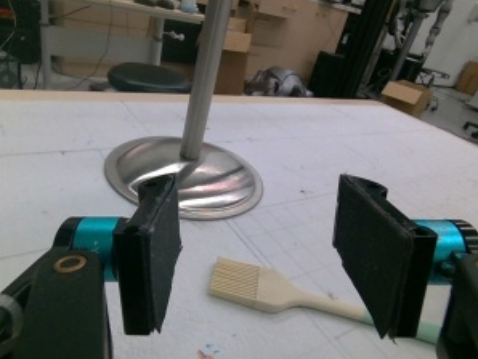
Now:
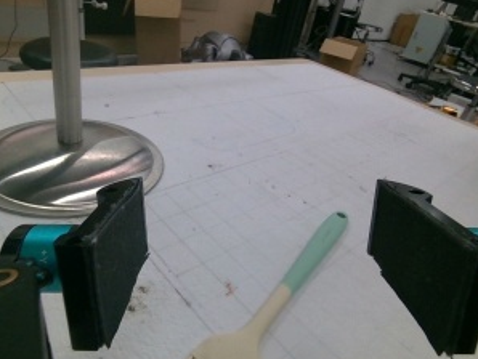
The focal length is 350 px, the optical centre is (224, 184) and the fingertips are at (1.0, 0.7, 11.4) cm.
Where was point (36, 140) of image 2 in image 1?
[158, 151]
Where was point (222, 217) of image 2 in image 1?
[318, 237]
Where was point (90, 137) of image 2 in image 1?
[203, 153]
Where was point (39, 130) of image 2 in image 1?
[159, 144]
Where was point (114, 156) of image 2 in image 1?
[217, 170]
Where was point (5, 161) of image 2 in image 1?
[136, 165]
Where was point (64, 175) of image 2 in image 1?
[184, 183]
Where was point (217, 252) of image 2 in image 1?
[317, 266]
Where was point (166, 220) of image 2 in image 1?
[271, 233]
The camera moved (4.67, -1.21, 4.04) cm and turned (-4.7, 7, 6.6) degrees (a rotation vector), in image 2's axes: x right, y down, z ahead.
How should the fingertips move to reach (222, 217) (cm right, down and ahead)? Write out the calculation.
Same point in image 1: (318, 237)
Lens distortion: small
Corrected for the turn = (318, 237) rotated by (4.7, -7, -6.6) degrees = (277, 199)
Shift in x = 277 - 222 = 55 px
Pixels from centre = 277 - 224 = 53 px
Depth = (focal length · move right - pixels from centre · move ahead) / shift = (350 · 4.67 - 53 · 4.04) / 55 = (1634.5 - 214.12) / 55 = 1420.38 / 55 = 25.8 cm
Right of the camera = (x - centre x) · depth / focal length = (222 - 224) · 25.8 / 350 = -0.1 cm
Down from the camera = (y - centre y) · depth / focal length = (217 - 184) · 25.8 / 350 = 2.4 cm
Offset = (right, down, depth) - fingertips = (-0.1, 2.4, 25.8) - (1.0, 0.7, 11.4) = (-1.1, 1.7, 14.4) cm
If I closed now, would that point be between the fingertips? no
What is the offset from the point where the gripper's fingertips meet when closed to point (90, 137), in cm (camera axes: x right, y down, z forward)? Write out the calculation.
Same point in image 1: (203, 153)
Lens distortion: small
Corrected for the turn = (203, 153) rotated by (4.7, -7, -6.6) degrees = (154, 128)
Shift in x = 154 - 90 = 64 px
Pixels from centre = 154 - 224 = -70 px
Depth = (focal length · move right - pixels from centre · move ahead) / shift = (350 · 4.67 - (-70) · 4.04) / 64 = (1634.5 - (-282.8)) / 64 = 1917.3 / 64 = 30.0 cm
Right of the camera = (x - centre x) · depth / focal length = (90 - 224) · 30.0 / 350 = -11.5 cm
Down from the camera = (y - centre y) · depth / focal length = (137 - 184) · 30.0 / 350 = -4.0 cm
Offset = (right, down, depth) - fingertips = (-11.5, -4.0, 30.0) - (1.0, 0.7, 11.4) = (-12.5, -4.7, 18.6) cm
If I closed now, would that point be between the fingertips? no
